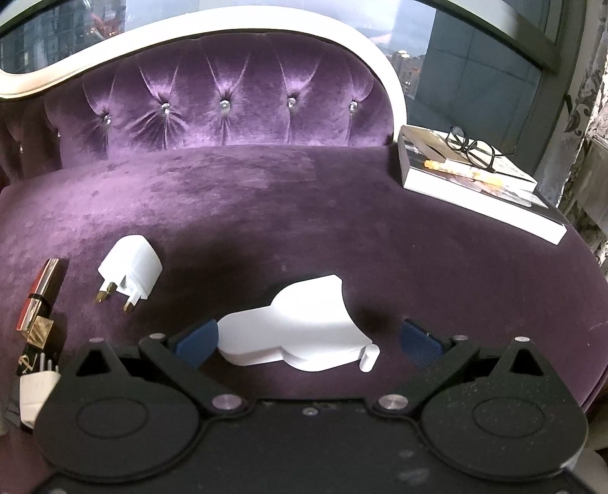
The white adapter at pixel (131, 268) to the book at pixel (479, 186), how far?

36.3 centimetres.

The tufted backrest at pixel (236, 103) to the surface at (148, 177), how far?

16.5 centimetres.

The surface at (117, 361) to the surface at (157, 205), how far?

21.8 centimetres.

The surface at (378, 132) to the surface at (226, 25), how far?

30.3 centimetres.

The surface at (153, 190) to the surface at (150, 306), how far?

15.3 centimetres.

Find how much deeper the tufted backrest at pixel (236, 103) is than the white adapter at pixel (131, 268) in this image.

19.9 centimetres.

I need to know: is the book at pixel (479, 186) over 20 centimetres from the camera? Reply YES or NO.

YES.

Estimate the distance between the camera and the surface at (153, 190).

26.4 centimetres.

